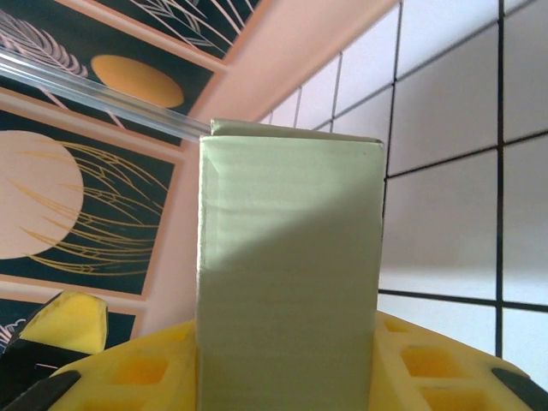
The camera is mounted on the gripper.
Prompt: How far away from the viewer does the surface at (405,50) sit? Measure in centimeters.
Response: I'd say 32.6 centimeters.

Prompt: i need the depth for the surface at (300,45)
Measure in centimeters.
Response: The surface at (300,45) sits about 49.6 centimeters away.

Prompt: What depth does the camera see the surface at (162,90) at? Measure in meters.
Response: Approximately 0.695 meters.

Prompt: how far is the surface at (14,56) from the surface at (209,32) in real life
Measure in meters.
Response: Somewhere around 0.437 meters.

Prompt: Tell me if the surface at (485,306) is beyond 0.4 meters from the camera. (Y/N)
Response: N

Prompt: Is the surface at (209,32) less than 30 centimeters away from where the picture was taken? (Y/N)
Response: N

